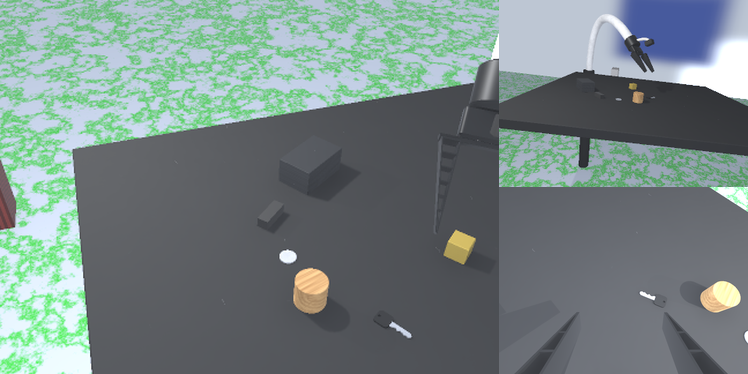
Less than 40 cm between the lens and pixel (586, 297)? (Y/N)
Y

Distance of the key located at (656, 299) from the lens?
25.3 cm

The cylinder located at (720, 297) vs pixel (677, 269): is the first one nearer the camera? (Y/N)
Y

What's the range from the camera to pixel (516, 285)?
25.6 cm

